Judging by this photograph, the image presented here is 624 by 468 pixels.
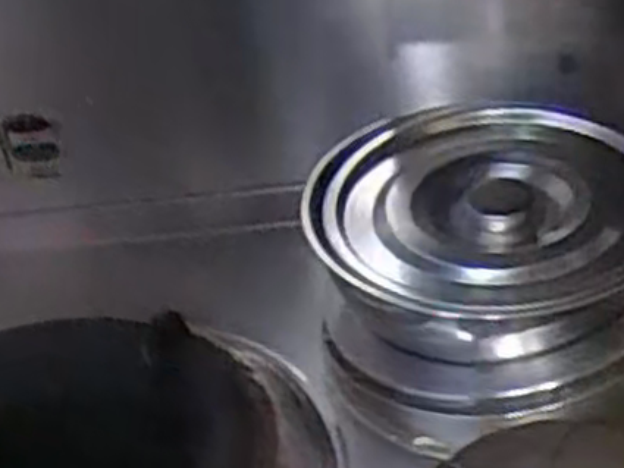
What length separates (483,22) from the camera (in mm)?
1162

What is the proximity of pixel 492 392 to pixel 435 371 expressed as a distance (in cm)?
6.1

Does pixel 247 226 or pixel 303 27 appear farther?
pixel 303 27

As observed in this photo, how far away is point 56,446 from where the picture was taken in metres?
0.91

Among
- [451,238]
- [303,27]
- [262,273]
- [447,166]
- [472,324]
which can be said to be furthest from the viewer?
[303,27]

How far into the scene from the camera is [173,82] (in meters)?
1.45

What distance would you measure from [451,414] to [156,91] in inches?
30.96

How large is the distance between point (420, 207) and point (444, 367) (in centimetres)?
15.2

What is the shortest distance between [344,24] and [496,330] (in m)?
0.53

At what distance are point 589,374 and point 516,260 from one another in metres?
0.11

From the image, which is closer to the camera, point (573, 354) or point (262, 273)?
point (573, 354)

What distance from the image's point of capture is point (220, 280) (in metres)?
1.17

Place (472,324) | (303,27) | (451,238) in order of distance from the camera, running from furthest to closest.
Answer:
(303,27)
(451,238)
(472,324)

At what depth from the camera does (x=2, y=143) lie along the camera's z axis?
1.08 metres

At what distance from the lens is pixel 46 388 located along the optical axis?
0.93 m

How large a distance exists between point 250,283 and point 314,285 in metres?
0.07

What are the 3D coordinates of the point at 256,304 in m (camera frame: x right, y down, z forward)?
(-0.057, 0.072, 1.149)

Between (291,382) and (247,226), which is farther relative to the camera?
(247,226)

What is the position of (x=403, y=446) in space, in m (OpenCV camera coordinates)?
(0.069, 0.162, 0.844)

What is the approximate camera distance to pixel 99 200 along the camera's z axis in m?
1.20

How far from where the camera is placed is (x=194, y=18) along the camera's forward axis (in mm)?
1372

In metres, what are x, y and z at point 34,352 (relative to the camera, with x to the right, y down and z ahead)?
(-0.227, 0.098, 0.934)

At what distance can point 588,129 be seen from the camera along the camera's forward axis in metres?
0.97
